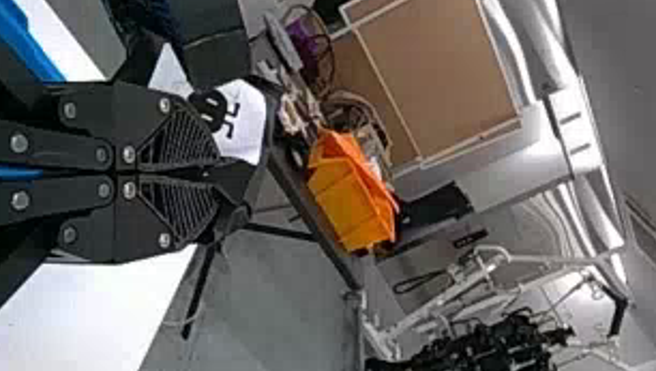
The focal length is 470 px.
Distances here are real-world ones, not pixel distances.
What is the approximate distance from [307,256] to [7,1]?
2.786 metres

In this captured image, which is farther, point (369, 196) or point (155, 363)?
point (155, 363)

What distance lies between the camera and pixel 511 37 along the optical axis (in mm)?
4066

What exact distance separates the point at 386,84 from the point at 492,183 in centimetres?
194.8

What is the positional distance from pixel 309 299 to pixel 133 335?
2446 millimetres

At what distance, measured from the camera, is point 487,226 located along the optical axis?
478.4cm

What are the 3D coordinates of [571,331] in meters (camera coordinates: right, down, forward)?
(1.449, 0.870, 2.676)

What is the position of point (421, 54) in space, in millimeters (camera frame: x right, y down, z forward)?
(684, -958, 3328)

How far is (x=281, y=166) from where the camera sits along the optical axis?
1.265 m

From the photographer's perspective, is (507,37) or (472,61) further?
(507,37)

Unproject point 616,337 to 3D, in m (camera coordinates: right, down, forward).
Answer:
(1.784, 0.945, 2.755)

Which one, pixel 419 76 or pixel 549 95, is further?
pixel 549 95

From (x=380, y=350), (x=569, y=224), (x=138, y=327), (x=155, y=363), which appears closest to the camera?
(x=138, y=327)

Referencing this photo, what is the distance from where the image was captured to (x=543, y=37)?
13.234 ft

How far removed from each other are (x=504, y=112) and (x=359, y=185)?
8.601ft

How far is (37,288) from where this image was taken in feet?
1.523

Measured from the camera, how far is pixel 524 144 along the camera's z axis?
4.519 metres

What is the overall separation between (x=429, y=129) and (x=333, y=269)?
51.71 inches

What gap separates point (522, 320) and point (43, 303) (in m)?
2.714

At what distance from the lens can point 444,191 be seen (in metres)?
4.917

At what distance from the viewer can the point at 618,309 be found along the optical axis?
2.661 metres

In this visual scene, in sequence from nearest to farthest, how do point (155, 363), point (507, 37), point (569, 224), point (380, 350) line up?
point (155, 363) → point (380, 350) → point (507, 37) → point (569, 224)

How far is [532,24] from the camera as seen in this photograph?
4.007 metres
